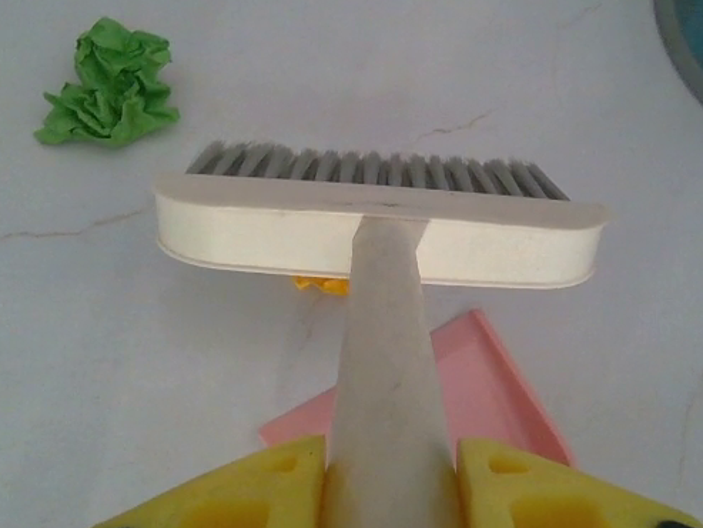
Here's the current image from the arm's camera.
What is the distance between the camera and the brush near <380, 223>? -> 17.4 cm
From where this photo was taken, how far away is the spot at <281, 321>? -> 30.4 cm
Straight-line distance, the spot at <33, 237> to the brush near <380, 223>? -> 19.2 cm
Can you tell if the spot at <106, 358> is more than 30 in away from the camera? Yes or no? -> no
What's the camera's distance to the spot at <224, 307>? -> 29.7 cm
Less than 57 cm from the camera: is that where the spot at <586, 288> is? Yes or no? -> yes
